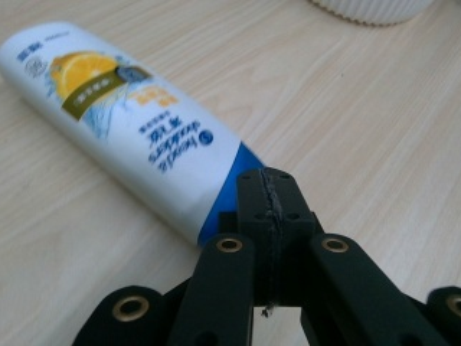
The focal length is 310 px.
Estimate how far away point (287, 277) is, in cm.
8.0
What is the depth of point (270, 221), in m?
0.08
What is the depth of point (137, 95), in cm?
15.6
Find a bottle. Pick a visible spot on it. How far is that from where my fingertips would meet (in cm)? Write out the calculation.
Where the fingertips would meet: pixel (261, 194), depth ≈ 11.4 cm
Bottle: pixel (172, 153), depth ≈ 14.2 cm
Ahead = object depth − fingertip depth = 14.2 − 11.4 = 2.8 cm
Right of the fingertips ≈ -3.8 cm
Down from the fingertips ≈ -1.6 cm
Distance = √(ahead² + right² + down²) = √(2.8² + (-3.8)² + (-1.6)²) = 5.0 cm
